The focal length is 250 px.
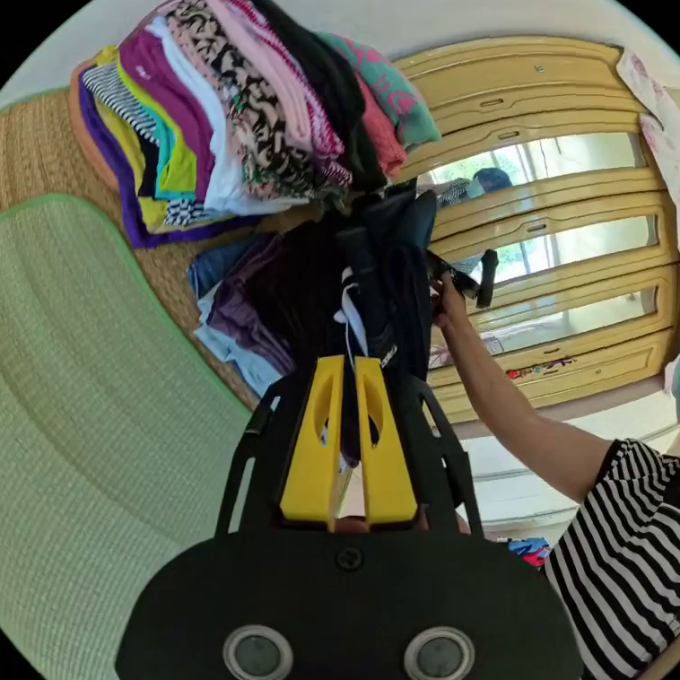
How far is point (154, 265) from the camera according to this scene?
1.933ft

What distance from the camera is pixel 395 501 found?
0.193 ft

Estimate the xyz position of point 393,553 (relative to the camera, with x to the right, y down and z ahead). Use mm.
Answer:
(11, 46, 42)

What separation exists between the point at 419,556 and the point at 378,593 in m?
0.012

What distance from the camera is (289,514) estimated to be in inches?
2.24

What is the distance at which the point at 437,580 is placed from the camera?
0.035 meters

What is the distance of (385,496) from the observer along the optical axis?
60mm

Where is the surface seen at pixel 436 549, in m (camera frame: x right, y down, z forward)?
(0.022, 0.046, 0.041)

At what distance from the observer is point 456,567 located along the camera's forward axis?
3.7 cm

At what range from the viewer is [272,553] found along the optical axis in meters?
0.042

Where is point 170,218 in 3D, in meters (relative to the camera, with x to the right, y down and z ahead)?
(-0.409, -0.304, 0.497)

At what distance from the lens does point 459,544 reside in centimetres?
4.1

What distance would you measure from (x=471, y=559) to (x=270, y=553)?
0.046 m

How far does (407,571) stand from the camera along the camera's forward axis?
0.038 meters
